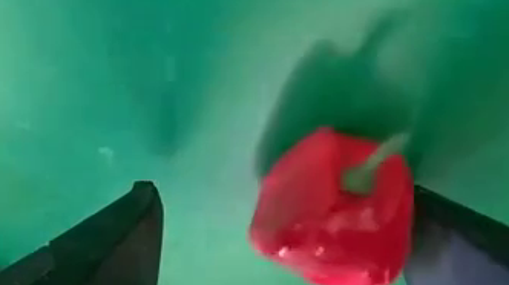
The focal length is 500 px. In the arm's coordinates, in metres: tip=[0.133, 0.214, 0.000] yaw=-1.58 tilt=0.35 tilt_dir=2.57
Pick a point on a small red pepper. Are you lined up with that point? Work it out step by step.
Small red pepper: at (336, 216)
Where the gripper would land: (280, 202)
Offset right in the image ≈ 0.011 m
Offset up in the image ≈ 0.011 m, ignoring height (the point only appears below the landing spot because of the viewpoint)
Image right, in the arm's axes = (cos(yaw), sin(yaw)) = (cos(-1.58), sin(-1.58)) = (-0.009, -1.000)
Image up, in the arm's axes = (-sin(yaw), cos(yaw)) = (1.000, -0.009)
Move = offset right · image right + offset up · image up = 0.011 · (-0.009, -1.000) + 0.011 · (1.000, -0.009) = (0.011, -0.011) m
Goal = tip + move = (0.133, 0.214) + (0.011, -0.011) = (0.144, 0.203) m
Length of the move = √(0.011² + (-0.011)²) = 0.016 m
Lined up (within 0.02 m)? 0.016 < 0.02, so yes
